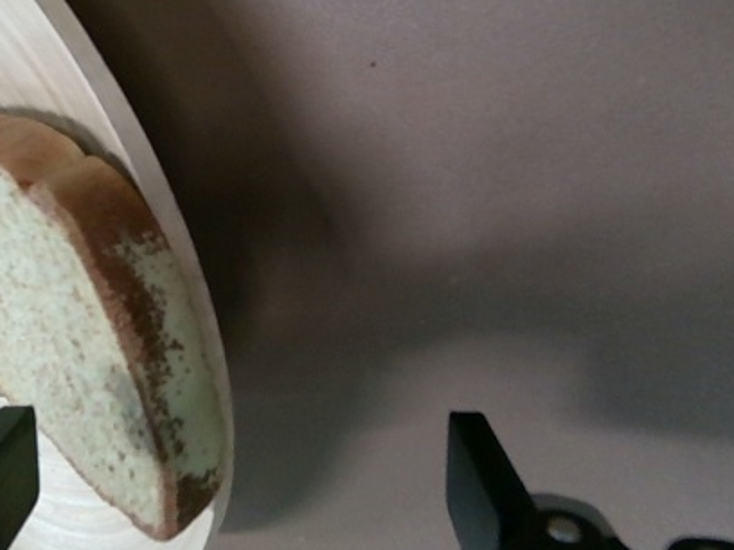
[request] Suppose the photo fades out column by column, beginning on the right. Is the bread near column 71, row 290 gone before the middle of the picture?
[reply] No
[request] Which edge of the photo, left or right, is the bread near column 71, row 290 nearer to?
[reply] Left
